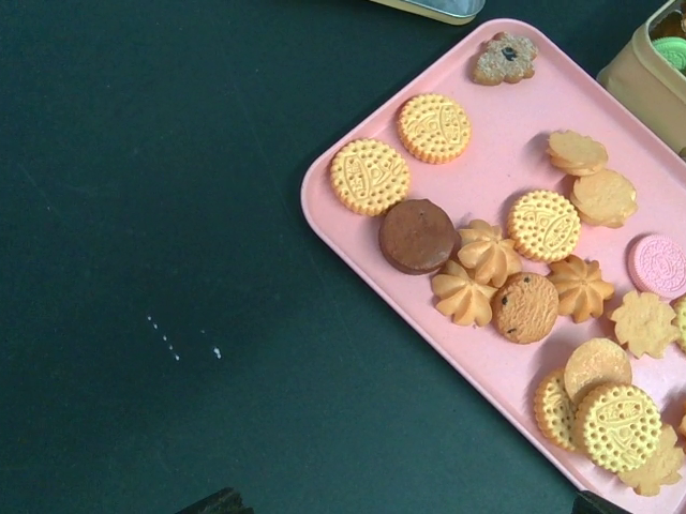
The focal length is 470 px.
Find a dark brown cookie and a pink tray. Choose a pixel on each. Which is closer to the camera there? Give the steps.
Dark brown cookie: at (418, 235), depth ~ 26.8 cm
Pink tray: at (560, 101), depth ~ 33.0 cm
Depths: 26.8 < 33.0
Closer: dark brown cookie
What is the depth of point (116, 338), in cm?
24.5
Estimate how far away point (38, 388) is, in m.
0.233
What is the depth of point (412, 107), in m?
0.297
